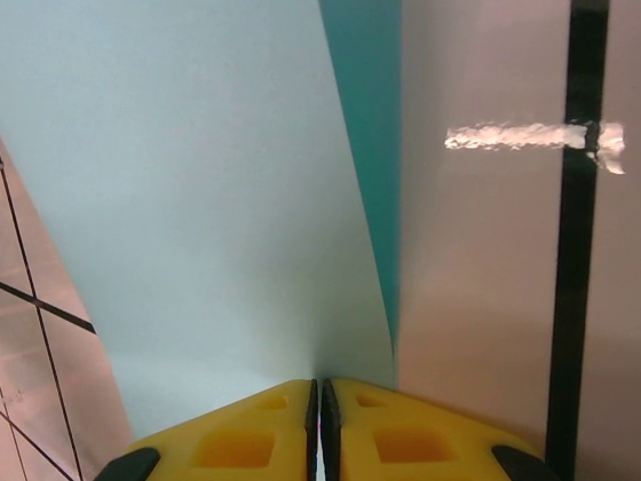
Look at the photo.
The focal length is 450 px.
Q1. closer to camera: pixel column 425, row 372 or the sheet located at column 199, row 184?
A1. pixel column 425, row 372

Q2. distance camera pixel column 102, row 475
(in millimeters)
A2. 58 millimeters

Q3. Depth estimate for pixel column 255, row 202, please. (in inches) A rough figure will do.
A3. 4 inches

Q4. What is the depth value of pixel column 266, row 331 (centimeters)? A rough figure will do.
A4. 10 centimeters

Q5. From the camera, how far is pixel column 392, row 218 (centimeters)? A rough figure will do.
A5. 7 centimeters

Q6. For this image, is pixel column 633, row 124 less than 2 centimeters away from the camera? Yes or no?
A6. no

